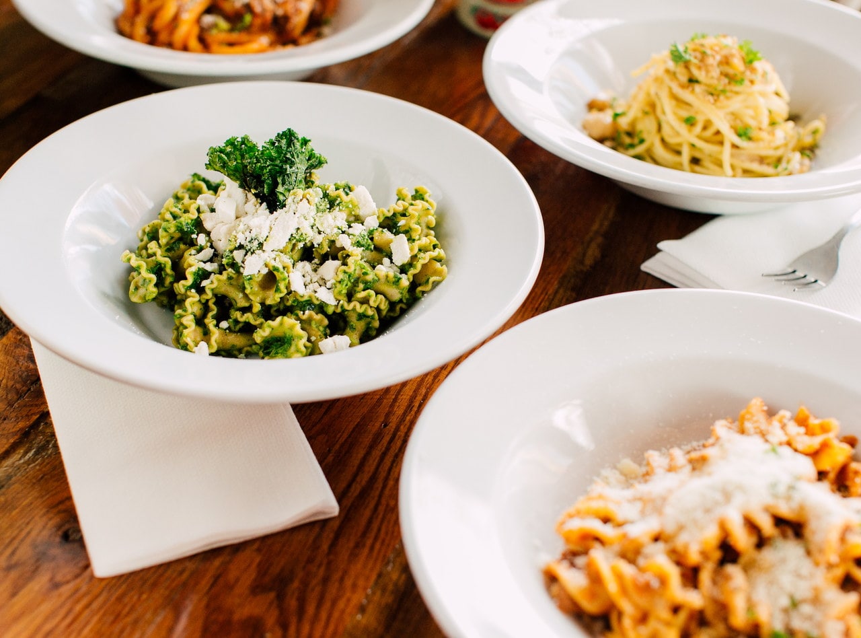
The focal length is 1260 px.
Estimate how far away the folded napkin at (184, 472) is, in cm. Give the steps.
Edges: (65, 472), (292, 411)
Physical size ≈ 10.6 cm
Size in the image = √((292 − 65)² + (472 − 411)²) = 235 px
Distance from the camera = focal length × physical size ÷ size in the image = 1260 × 10.6 ÷ 235 = 56.8 cm
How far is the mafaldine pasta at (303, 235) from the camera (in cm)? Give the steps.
Edges: (122, 256), (446, 256)
Physical size ≈ 15.8 cm
Size in the image = 446 − 122 = 324 px
Distance from the camera = focal length × physical size ÷ size in the image = 1260 × 15.8 ÷ 324 = 61.4 cm
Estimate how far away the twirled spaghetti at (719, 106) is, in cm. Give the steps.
Edges: (588, 101), (812, 156)
Physical size ≈ 14.4 cm
Size in the image = √((812 − 588)² + (156 − 101)²) = 231 px
Distance from the camera = focal length × physical size ÷ size in the image = 1260 × 14.4 ÷ 231 = 78.5 cm
